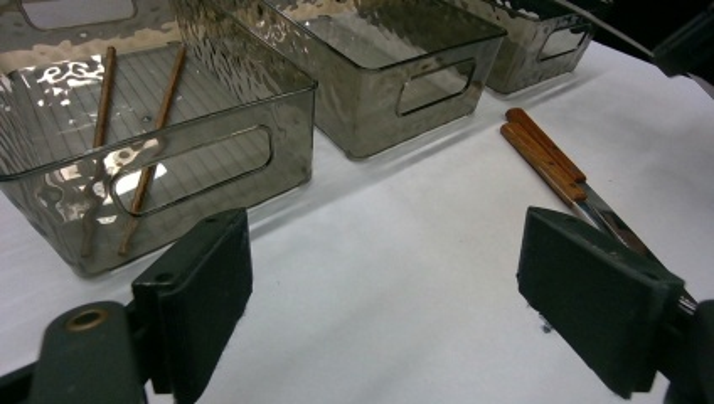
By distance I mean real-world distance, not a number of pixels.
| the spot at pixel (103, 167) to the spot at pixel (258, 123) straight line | 75mm |
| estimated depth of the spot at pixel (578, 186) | 266mm |
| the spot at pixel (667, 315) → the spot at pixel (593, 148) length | 320mm |
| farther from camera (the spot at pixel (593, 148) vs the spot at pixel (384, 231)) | The spot at pixel (593, 148) |
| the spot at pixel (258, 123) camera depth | 197mm |
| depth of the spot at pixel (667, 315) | 62mm |
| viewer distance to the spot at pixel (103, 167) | 159mm |
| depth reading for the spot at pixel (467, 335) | 193mm |
